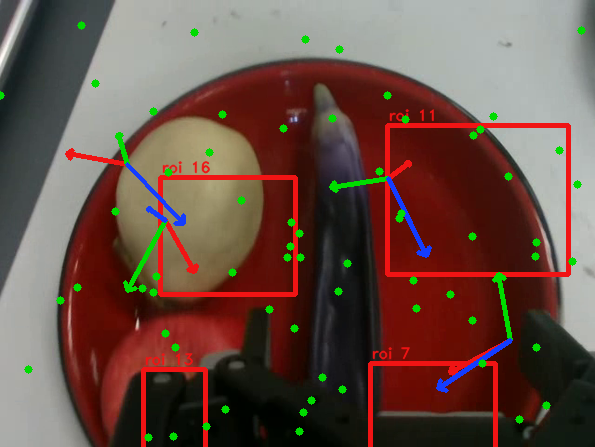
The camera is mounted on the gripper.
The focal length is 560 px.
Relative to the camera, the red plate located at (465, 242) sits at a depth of 11.8 inches.
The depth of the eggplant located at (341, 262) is 11.0 inches.
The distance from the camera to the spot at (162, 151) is 11.1 inches.
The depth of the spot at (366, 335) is 10.8 inches.
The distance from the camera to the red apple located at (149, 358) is 10.1 inches.
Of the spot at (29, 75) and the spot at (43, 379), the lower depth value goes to the spot at (43, 379).
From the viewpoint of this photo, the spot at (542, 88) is 12.7 inches away.
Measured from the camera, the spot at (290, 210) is 12.6 inches away.
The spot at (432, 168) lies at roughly 12.2 inches from the camera.
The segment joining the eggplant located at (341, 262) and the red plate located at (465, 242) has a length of 2.8 inches.
